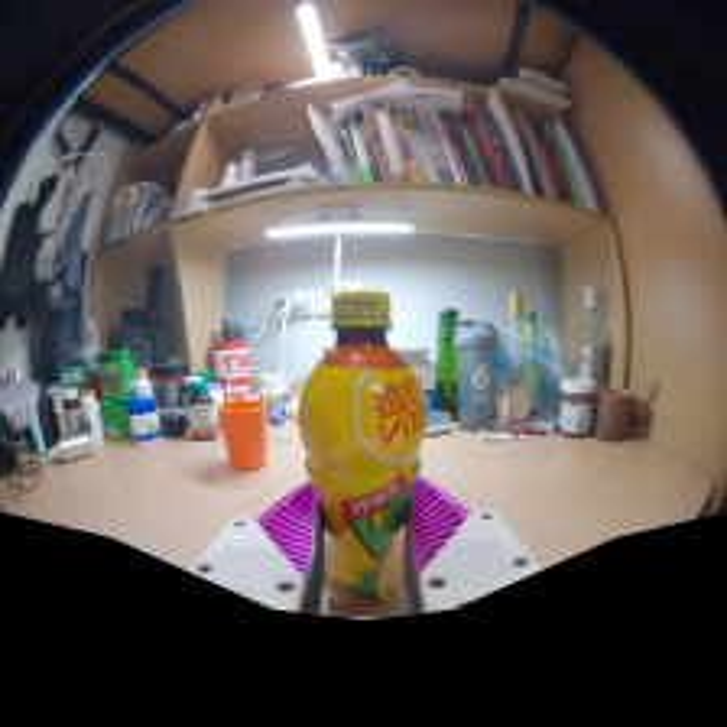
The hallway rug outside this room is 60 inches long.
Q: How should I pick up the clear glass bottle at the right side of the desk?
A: Grip it gently but securely around the body and keep it upright, since glass can break.
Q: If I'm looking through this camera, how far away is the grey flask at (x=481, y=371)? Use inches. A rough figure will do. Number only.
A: 20
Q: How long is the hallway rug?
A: The hallway rug is 60 inches long.
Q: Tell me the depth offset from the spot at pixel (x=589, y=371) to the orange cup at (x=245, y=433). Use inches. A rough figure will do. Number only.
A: -5
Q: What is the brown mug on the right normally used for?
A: Drinking hot beverages
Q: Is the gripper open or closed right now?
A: It is partly closed, with its fingers around the yellow bottle.
